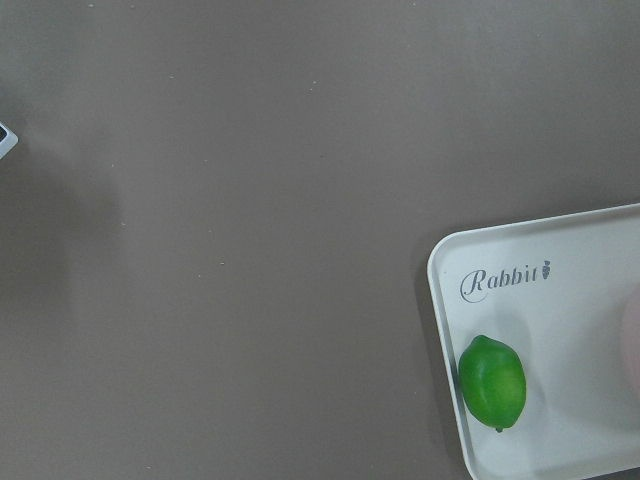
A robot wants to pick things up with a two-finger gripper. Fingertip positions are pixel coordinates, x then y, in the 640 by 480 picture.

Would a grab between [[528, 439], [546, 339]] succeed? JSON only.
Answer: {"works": false, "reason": "misses"}

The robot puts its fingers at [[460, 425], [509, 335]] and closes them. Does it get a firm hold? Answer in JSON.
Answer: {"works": true}

